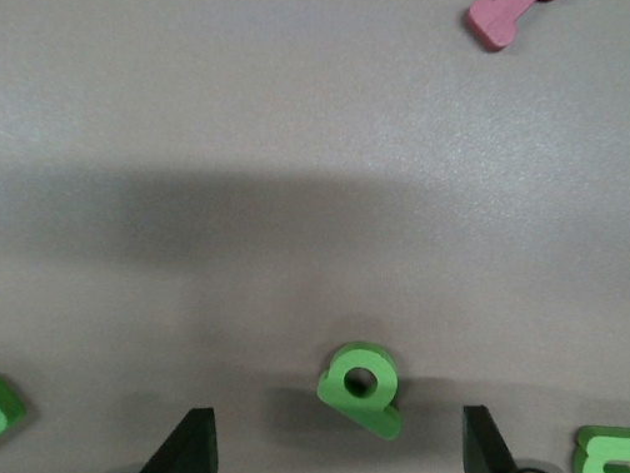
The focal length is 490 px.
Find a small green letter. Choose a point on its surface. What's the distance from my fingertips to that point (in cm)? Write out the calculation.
Where the fingertips would meet: at (339, 419), depth ≈ 16.4 cm
Small green letter: at (366, 407), depth ≈ 16.3 cm
Forward = object depth - fingertip depth = 16.3 - 16.4 = -0.1 cm
Right of the fingertips ≈ 0.9 cm
Down from the fingertips ≈ -0.5 cm
Straight-line distance = √(forward² + right² + down²) = √((-0.1)² + 0.9² + (-0.5)²) = 1.0 cm
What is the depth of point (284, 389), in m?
0.169
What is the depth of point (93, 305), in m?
0.163
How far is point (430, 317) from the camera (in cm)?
16.8
